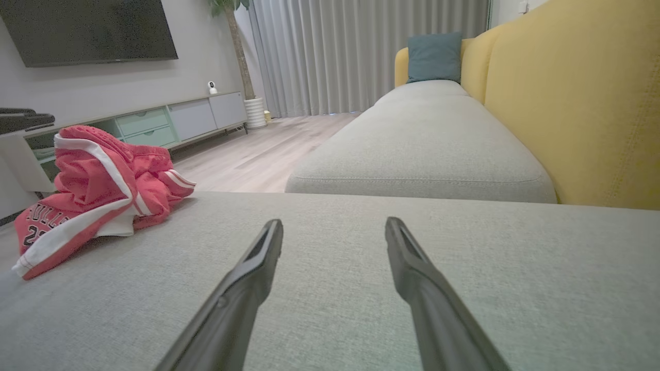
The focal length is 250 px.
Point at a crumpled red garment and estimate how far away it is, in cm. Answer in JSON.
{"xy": [98, 175], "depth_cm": 30.2}
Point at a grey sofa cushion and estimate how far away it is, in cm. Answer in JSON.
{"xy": [464, 268], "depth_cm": 20.2}
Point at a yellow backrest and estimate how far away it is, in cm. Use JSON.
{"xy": [577, 102], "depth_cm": 42.4}
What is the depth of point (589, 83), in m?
0.40
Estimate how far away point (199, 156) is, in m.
2.39
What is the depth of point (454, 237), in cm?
24.3
